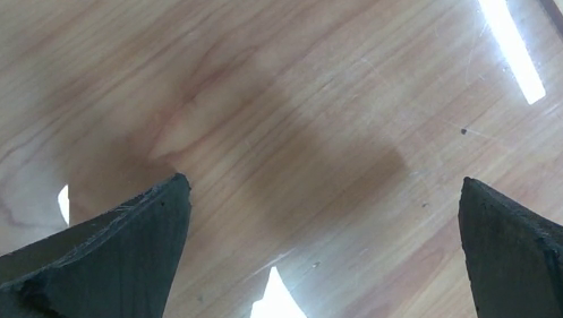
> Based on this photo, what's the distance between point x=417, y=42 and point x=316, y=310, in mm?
They're about 99 mm apart.
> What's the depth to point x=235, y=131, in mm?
158 mm from the camera.
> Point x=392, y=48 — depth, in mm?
The camera is 161 mm from point x=392, y=48.
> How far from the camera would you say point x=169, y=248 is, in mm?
I'd say 137 mm.
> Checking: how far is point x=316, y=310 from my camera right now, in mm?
Around 174 mm.
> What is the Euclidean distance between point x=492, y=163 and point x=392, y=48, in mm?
Somewhere around 58 mm.
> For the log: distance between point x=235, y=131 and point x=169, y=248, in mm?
My estimate is 42 mm.
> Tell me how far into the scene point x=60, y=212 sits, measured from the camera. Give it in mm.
About 154 mm from the camera.
